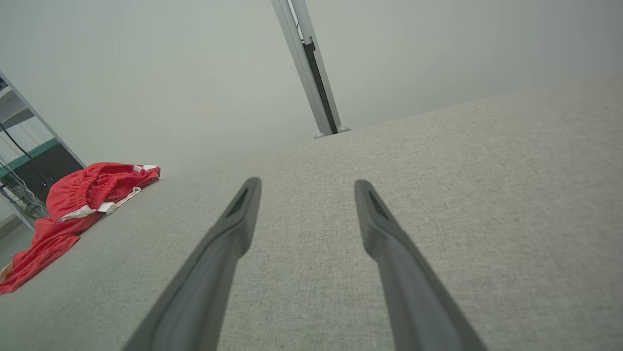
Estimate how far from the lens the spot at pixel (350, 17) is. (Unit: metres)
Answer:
Seen from the camera, the spot at pixel (350, 17) lies at a depth of 0.56 metres.
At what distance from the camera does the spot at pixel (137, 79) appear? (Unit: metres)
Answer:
Measured from the camera, the spot at pixel (137, 79) is 0.72 metres away.
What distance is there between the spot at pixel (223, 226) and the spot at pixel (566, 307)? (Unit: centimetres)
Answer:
Measured point to point, the spot at pixel (223, 226) and the spot at pixel (566, 307) are 19 centimetres apart.
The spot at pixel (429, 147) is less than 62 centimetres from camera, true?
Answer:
yes
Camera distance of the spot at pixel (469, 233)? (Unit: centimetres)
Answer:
Along the camera's viewing axis, the spot at pixel (469, 233) is 18 centimetres out.
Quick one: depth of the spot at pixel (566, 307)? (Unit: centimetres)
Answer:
From where the picture was taken, the spot at pixel (566, 307) is about 13 centimetres away.
